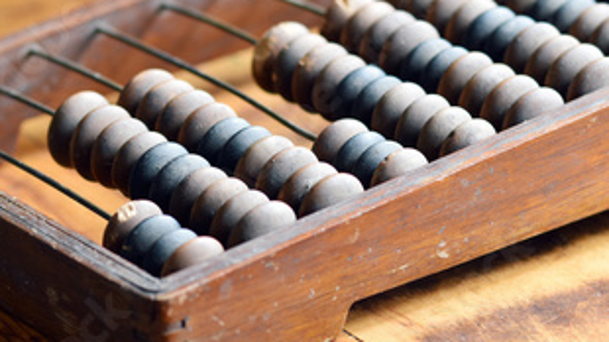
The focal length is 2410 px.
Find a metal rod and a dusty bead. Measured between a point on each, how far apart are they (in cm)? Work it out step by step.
Metal rod: pixel (205, 77), depth ≈ 81.2 cm
Dusty bead: pixel (69, 122), depth ≈ 78.9 cm
Gap across the image ≈ 4.5 cm
Depth gap = 81.2 - 78.9 = 2.3 cm
Distance = sqrt(gap across the image^2 + depth gap^2) = sqrt(4.5^2 + 2.3^2) = 5.1 cm
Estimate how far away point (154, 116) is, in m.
0.789
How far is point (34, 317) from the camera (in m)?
0.734
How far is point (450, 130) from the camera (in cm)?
76.0
